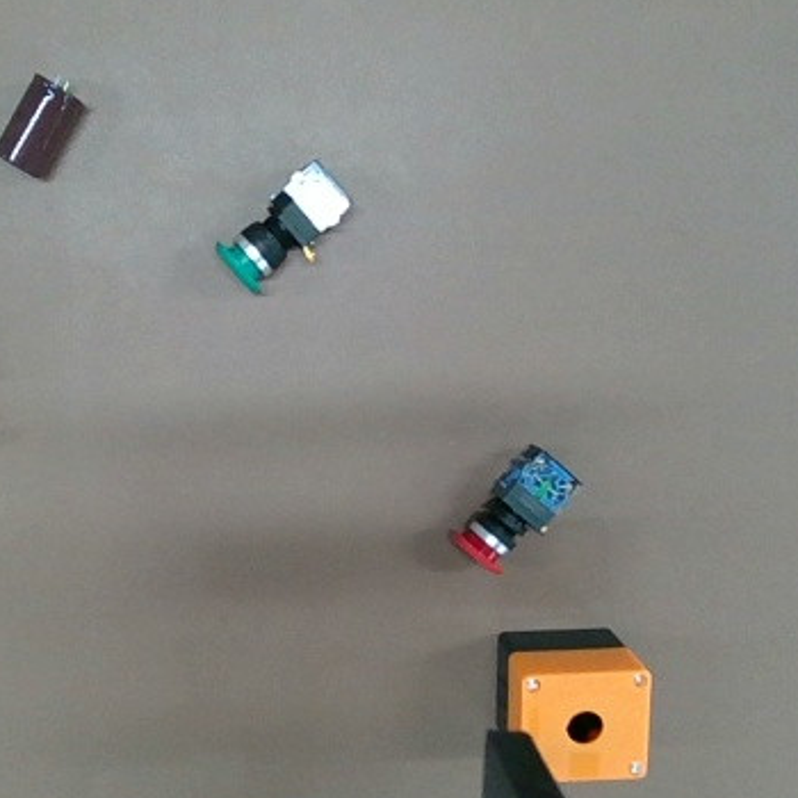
Operator: Do you need to move left to be aligned with the orange box at (575, 687)?
Robot: No.
Operator: Checking: how far is the orange box at (575, 687) from my camera right now? No need to be exact.
Robot: 52 centimetres.
